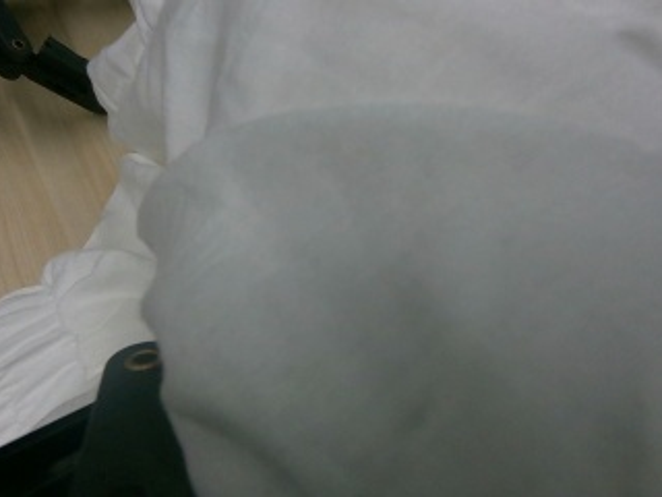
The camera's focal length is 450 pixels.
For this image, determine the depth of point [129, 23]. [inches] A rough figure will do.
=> 10 inches.
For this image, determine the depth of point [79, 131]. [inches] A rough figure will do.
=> 9 inches.
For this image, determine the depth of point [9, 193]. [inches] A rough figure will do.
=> 8 inches.
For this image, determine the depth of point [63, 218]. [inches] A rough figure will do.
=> 8 inches.
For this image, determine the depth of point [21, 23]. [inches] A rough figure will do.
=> 10 inches.
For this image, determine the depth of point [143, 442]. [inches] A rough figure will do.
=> 2 inches.
